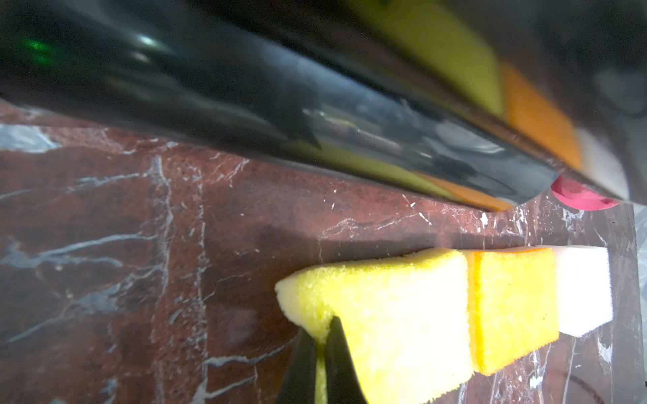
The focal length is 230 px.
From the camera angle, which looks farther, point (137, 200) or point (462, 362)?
point (462, 362)

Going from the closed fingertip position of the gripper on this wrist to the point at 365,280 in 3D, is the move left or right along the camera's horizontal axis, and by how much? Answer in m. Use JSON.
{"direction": "right", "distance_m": 0.019}

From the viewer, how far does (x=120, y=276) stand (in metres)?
0.077

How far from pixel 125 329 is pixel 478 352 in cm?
18.3

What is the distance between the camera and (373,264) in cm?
10.8

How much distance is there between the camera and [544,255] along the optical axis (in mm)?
187

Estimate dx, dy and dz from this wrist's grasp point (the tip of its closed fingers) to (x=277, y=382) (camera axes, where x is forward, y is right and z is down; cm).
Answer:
(0.3, -2.0, 2.4)

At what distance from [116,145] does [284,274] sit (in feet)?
0.254

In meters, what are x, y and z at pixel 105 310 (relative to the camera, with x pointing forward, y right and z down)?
(0.074, -0.071, 0.034)

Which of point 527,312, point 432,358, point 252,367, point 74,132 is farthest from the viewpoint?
point 527,312

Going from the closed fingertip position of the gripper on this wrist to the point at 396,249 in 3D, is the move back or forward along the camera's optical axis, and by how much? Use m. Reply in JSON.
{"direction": "forward", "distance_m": 0.042}

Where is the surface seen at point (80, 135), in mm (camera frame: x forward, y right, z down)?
(74, -79, -20)

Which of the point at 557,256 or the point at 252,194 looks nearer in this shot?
the point at 252,194

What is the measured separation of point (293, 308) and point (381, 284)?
1.65 inches

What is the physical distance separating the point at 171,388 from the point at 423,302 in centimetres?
11.3

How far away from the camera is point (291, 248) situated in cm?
10.6

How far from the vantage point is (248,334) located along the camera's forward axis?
94 millimetres

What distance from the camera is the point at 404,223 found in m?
0.141

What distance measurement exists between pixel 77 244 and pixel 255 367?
0.076 meters

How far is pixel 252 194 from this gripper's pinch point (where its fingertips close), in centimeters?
6.1

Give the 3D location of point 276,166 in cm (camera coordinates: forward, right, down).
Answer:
(10.5, -2.1, -1.5)

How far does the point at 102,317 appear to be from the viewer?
74 mm

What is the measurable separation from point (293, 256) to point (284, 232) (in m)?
0.011

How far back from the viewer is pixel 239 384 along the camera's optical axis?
0.092m

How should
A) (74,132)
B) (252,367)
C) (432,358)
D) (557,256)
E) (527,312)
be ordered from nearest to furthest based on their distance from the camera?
1. (74,132)
2. (252,367)
3. (432,358)
4. (527,312)
5. (557,256)

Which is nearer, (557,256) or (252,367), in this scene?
(252,367)

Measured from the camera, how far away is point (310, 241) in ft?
0.361
